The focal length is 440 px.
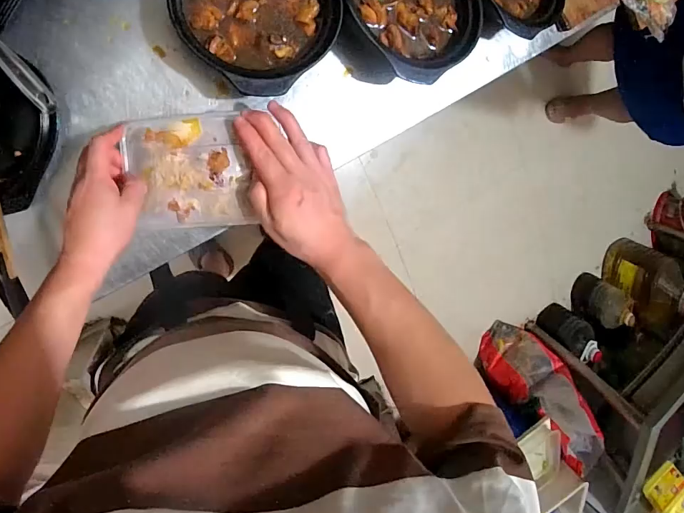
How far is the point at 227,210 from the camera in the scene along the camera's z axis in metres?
0.424

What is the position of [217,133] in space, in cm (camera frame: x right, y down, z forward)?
(-11.7, -12.0, 40.3)

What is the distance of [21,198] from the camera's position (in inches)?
14.78

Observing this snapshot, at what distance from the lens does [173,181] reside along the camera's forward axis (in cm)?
40.1

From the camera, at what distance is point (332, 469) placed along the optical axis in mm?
289

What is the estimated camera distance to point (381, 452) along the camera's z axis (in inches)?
12.54

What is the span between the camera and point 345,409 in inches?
13.14

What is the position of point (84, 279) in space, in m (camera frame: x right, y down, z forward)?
(-0.207, 0.020, 0.313)

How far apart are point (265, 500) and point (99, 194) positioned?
0.277m

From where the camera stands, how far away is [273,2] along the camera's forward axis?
0.403 metres

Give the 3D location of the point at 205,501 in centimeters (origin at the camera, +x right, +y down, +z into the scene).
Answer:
(-7.0, 15.1, 23.1)

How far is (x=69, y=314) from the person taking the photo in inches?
11.83

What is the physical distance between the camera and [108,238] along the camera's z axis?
1.086ft
